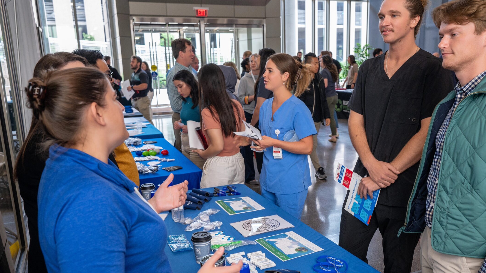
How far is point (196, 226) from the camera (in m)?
2.033
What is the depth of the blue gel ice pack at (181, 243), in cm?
183.8
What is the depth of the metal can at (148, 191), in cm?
230.1
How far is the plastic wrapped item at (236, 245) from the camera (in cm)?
181.3
